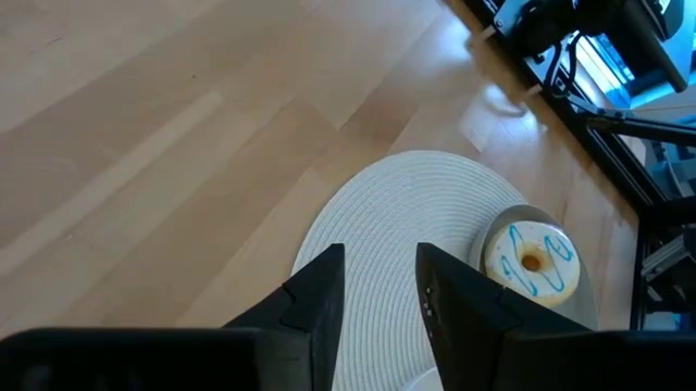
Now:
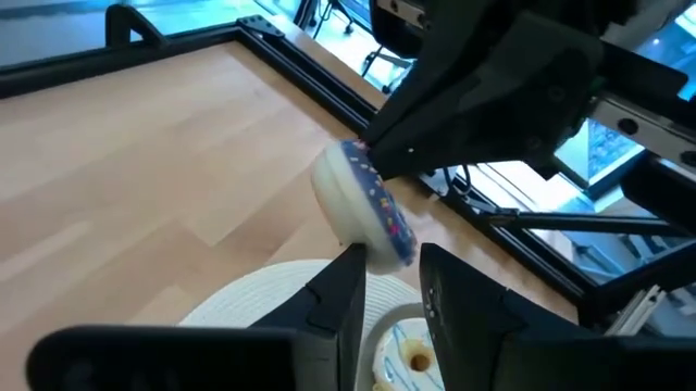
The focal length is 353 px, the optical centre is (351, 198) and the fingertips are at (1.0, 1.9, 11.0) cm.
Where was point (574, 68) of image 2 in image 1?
out of view
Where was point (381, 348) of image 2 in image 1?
[497, 246]
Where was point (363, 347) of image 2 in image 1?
[481, 242]
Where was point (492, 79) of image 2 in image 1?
out of view
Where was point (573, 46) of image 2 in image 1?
out of view
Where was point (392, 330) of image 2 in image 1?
[508, 231]
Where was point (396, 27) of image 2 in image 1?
out of view
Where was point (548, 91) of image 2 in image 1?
out of view
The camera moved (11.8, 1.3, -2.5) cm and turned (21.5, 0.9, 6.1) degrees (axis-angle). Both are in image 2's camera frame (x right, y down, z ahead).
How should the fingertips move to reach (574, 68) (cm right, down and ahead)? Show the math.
In image 1: out of view, so can't triangulate
Depth by eye ≈ 11.8 cm
Right of the camera ≈ 7.6 cm
Down from the camera ≈ -4.4 cm
Offset = (right, down, depth) − fingertips = (7.6, -4.4, 11.8) − (1.0, 1.9, 11.0) = (6.6, -6.3, 0.8) cm
Between the fingers? no
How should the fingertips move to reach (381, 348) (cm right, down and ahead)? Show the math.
In image 1: (497, 246)
Lens distortion: small
With the camera's turn undone = (497, 246) rotated by (-21.5, -0.9, -6.1) degrees = (521, 376)
Disparity in x = 521 − 381 = 140 px
Pixels from centre = 521 − 351 = 170 px
Depth = (focal length × move right − pixels from centre × move ahead) ÷ disparity = (353 × 11.8 − 170 × (-2.5)) ÷ 140 = (4165.4 − (-425)) ÷ 140 = 4590.4 ÷ 140 = 32.8 cm
Right of the camera = (x − centre x) × depth ÷ focal length = (381 − 351) × 32.8 ÷ 353 = 2.8 cm
Down from the camera = (y − centre y) × depth ÷ focal length = (348 − 198) × 32.8 ÷ 353 = 13.9 cm
Offset = (right, down, depth) − fingertips = (2.8, 13.9, 32.8) − (1.0, 1.9, 11.0) = (1.8, 12.0, 21.8) cm
Between the fingers? no
